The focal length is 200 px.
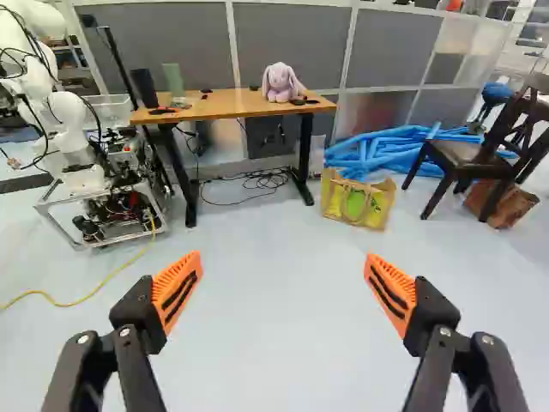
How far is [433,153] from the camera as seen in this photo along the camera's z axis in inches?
55.51

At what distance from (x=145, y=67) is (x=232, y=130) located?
2.193 feet

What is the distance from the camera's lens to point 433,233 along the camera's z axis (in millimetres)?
1392

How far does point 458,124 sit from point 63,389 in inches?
130.95

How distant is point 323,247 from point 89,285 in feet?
4.344

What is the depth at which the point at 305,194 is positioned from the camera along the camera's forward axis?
5.431ft

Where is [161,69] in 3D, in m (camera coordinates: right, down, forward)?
(-0.810, -0.966, 1.355)

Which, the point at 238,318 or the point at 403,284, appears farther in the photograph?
the point at 238,318

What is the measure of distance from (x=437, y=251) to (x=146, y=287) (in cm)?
156.8

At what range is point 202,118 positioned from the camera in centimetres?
100.5

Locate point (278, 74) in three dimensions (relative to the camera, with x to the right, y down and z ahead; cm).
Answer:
(-2.3, -75.4, 110.2)

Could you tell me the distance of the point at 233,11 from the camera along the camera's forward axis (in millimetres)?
1247

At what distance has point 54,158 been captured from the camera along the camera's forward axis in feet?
2.767

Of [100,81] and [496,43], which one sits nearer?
[100,81]

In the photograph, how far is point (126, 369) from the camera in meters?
0.088

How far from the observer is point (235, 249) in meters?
1.279

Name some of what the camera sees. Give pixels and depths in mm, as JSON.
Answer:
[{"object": "yellow bag", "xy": [358, 202], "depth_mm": 1388}, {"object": "plush rabbit", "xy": [281, 83], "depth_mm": 1131}, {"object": "wooden table", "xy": [231, 104], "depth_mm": 1151}, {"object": "brown bag", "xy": [503, 202], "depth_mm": 1370}, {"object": "dark chair", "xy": [467, 159], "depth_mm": 1267}]

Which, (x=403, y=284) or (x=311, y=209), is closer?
(x=403, y=284)
